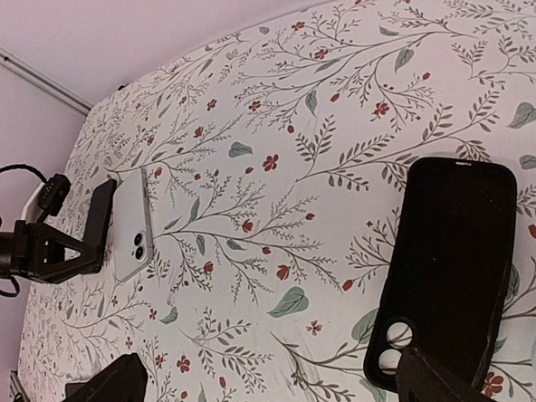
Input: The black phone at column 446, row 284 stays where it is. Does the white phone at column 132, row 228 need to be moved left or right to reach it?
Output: right
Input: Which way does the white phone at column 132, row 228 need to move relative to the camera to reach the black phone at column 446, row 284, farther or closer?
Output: closer
